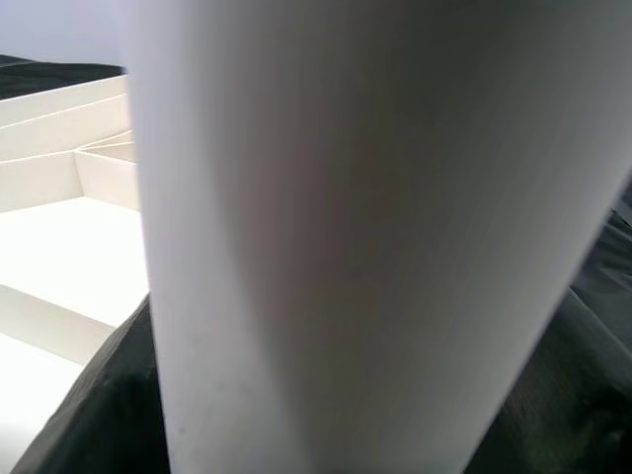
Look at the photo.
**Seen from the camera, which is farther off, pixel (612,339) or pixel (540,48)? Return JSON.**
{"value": "pixel (612,339)"}

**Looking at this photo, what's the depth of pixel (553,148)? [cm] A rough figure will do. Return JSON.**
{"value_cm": 5}

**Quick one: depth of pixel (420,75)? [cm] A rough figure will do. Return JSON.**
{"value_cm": 4}

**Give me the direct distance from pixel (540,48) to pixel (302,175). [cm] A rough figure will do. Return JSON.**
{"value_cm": 3}

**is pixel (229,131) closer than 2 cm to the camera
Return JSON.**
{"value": false}

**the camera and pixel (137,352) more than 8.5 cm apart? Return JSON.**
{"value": false}

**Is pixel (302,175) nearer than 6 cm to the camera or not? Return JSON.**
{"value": true}

